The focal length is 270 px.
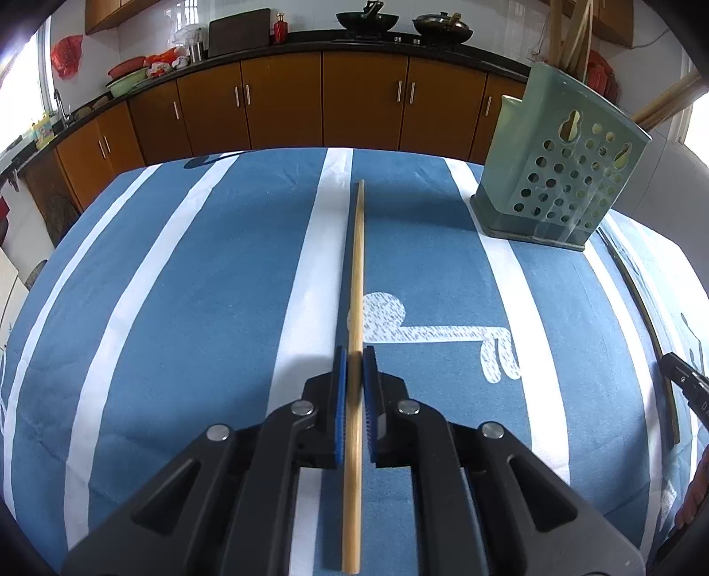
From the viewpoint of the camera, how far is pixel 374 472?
9.8cm

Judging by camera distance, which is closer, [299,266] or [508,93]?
[299,266]

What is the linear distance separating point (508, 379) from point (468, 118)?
1376 mm

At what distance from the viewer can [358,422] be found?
0.106m

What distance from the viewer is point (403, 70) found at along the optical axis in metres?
0.904

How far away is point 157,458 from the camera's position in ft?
0.289

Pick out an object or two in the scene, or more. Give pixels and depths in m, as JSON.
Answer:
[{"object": "wooden chopstick", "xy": [358, 274], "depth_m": 0.156}, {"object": "green perforated utensil holder", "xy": [559, 177], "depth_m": 0.146}]

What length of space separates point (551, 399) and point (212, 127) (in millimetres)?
1592

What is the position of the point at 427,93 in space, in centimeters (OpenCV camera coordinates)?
(34.1, -90.3, 98.7)

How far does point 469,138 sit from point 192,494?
1514 mm

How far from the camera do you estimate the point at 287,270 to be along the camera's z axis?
16.7 centimetres

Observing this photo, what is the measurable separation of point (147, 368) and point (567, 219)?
1.069ft

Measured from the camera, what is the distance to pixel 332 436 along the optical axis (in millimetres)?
68

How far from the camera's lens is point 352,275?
15.7cm

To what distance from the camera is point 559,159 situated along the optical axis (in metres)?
0.134

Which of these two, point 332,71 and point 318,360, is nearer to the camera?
point 318,360

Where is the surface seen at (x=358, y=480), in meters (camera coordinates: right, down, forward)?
(0.002, 0.078, 0.091)
